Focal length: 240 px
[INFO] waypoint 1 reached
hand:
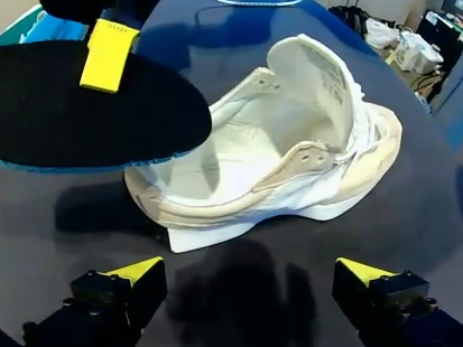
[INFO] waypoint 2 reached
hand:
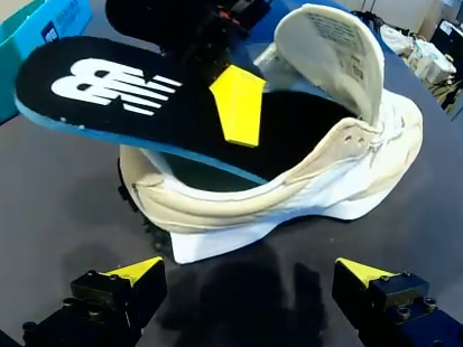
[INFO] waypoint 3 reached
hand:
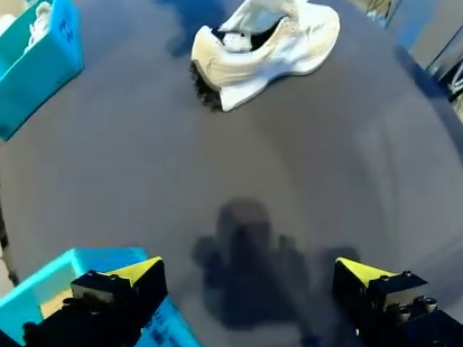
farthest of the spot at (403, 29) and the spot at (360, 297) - the spot at (403, 29)
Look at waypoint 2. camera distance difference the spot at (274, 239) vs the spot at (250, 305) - 25 millimeters
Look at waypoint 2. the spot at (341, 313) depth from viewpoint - 158 millimeters
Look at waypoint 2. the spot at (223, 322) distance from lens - 162 millimeters
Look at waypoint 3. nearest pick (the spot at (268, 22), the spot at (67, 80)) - the spot at (268, 22)
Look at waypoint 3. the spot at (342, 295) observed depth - 86 millimeters
